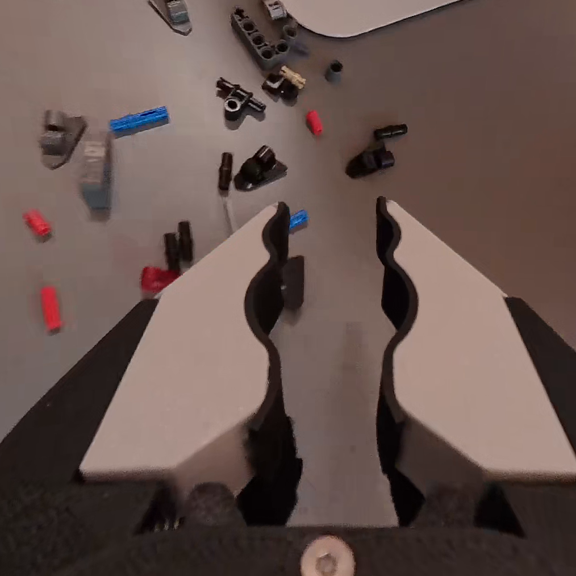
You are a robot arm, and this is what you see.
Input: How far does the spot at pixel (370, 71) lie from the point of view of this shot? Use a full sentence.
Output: Measured from the camera, the spot at pixel (370, 71) is 21.6 cm away.
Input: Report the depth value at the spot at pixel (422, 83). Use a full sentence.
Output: The spot at pixel (422, 83) appears at a camera distance of 21.8 cm.
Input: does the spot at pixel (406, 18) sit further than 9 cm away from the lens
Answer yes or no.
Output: Yes
